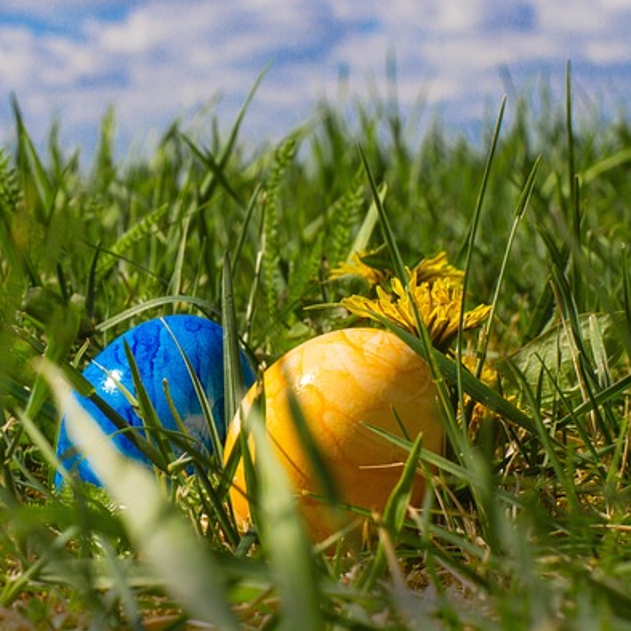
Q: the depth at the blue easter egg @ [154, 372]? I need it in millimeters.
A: 410 millimeters
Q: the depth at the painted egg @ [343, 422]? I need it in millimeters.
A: 375 millimeters
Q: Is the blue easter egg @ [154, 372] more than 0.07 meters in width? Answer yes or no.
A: no
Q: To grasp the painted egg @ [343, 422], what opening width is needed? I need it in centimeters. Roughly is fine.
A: 4 centimeters
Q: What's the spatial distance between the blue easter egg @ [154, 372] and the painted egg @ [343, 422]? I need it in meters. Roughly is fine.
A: 0.05 meters
